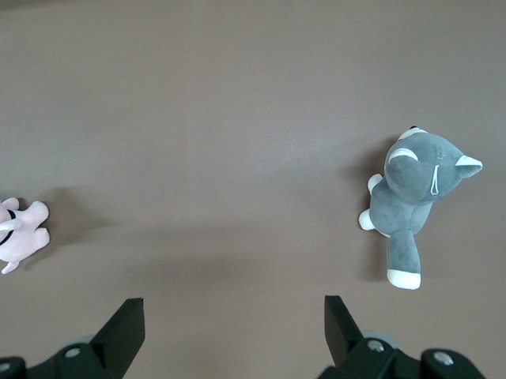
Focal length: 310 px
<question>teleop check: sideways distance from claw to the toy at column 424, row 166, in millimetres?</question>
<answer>269 mm to the right.</answer>
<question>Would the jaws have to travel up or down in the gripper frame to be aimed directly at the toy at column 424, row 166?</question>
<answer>The gripper should go up.</answer>
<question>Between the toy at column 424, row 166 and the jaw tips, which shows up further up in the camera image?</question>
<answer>The toy at column 424, row 166 is further up in the camera image.</answer>
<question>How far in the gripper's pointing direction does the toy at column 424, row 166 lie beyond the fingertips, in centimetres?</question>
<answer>Around 30.2 cm to go.</answer>
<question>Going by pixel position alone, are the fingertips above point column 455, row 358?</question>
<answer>Yes.</answer>
